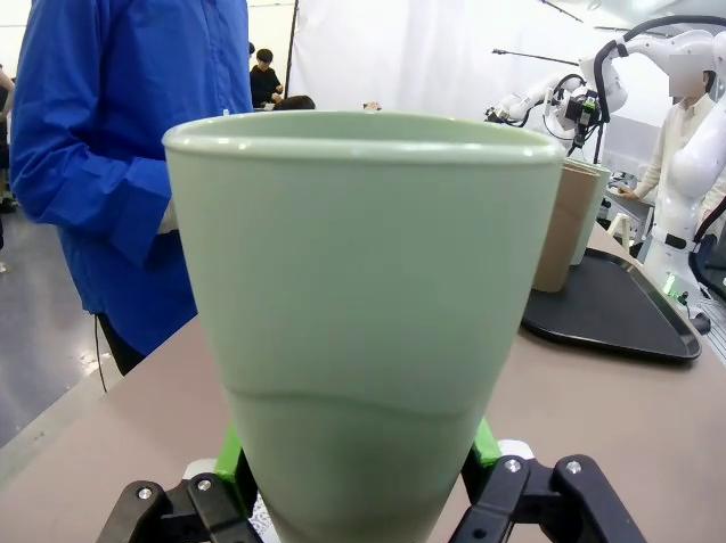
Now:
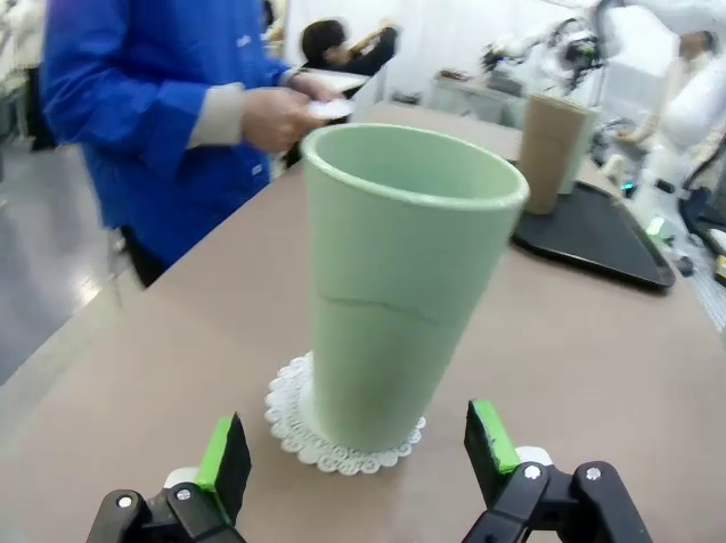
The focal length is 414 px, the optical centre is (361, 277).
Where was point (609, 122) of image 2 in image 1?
[610, 179]
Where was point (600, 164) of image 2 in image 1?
[605, 226]
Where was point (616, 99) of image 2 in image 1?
[615, 154]
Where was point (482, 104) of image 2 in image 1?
hidden
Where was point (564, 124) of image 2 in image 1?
[576, 189]
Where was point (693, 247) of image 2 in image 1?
[707, 301]
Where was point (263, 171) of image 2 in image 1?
hidden
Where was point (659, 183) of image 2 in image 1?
[668, 239]
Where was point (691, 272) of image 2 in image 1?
[708, 329]
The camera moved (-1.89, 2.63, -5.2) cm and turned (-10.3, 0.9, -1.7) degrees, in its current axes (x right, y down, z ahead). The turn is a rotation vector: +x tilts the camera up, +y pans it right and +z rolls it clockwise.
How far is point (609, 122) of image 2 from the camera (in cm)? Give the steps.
In image 1: (610, 179)
Lens distortion: too large to triangulate
Depth by eye ≈ 216.2 cm
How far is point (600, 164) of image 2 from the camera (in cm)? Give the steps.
In image 1: (605, 226)
Lens distortion: too large to triangulate
Depth by eye ≈ 211.0 cm
